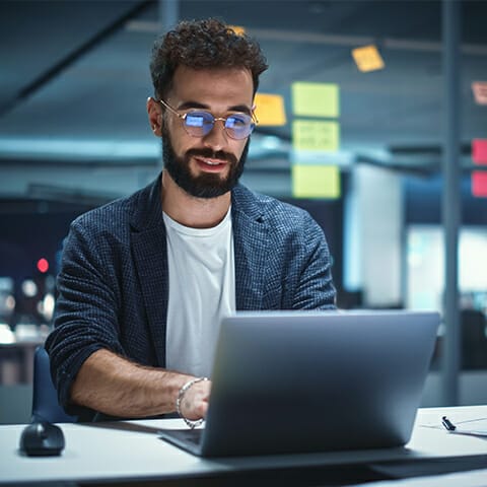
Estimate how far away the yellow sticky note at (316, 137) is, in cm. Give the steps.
Edges: (292, 135), (339, 136)
Real span across the view ≈ 24.2 cm
Span in the image = √((339 − 292)² + (136 − 135)²) = 47 px
Focal length ≈ 950 px
Depth = focal length × real span ÷ span in the image = 950 × 24.2 ÷ 47 = 489.1 cm
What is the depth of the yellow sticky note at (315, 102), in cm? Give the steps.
Edges: (291, 100), (339, 100)
Real span across the view ≈ 24.9 cm
Span in the image = 339 − 291 = 48 px
Depth = focal length × real span ÷ span in the image = 950 × 24.9 ÷ 48 = 492.8 cm
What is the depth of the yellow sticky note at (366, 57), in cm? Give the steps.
Edges: (354, 61), (381, 56)
Real span across the view ≈ 14.6 cm
Span in the image = √((381 − 354)² + (61 − 56)²) = 27 px
Depth = focal length × real span ÷ span in the image = 950 × 14.6 ÷ 27 = 513.7 cm
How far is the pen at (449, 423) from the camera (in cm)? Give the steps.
Edges: (441, 417), (455, 431)
Real span across the view ≈ 3.7 cm
Span in the image = √((455 − 441)² + (431 − 417)²) = 20 px
Depth = focal length × real span ÷ span in the image = 950 × 3.7 ÷ 20 = 175.8 cm
